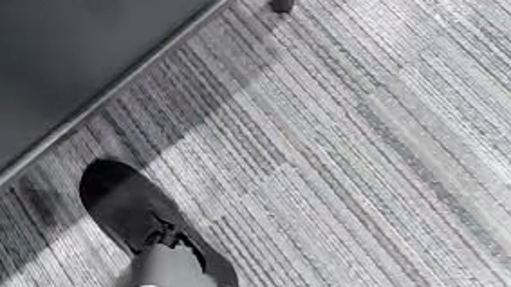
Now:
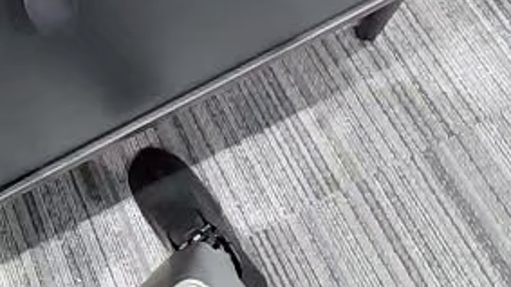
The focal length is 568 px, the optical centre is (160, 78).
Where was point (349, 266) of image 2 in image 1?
[309, 232]
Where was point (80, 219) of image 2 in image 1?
[39, 248]
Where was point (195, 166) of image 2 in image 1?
[145, 169]
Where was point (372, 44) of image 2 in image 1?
[290, 15]
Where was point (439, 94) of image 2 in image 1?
[360, 50]
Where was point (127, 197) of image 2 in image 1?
[82, 216]
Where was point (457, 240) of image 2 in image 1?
[404, 185]
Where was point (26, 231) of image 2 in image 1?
out of view
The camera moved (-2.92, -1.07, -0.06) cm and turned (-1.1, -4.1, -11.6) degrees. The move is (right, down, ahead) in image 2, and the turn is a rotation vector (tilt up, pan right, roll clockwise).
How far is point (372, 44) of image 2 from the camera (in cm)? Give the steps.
In image 1: (290, 15)
Lens distortion: small
Without the rotation = (290, 15) rotated by (1.1, 4.1, 11.6) degrees = (345, 35)
Disparity in x = 345 - 372 = -27 px
Pixels from centre = 345 - 160 = 185 px
Depth = (focal length * move right - pixels from centre * move ahead) / disparity = (568 * (-2.92) - 185 * (-0.06)) / (-27) = (-1658.56 - (-11.1)) / (-27) = -1647.46 / (-27) = 61.0 cm
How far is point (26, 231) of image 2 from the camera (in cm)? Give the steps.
In image 1: out of view, so can't triangulate
Depth by eye: about 62.7 cm
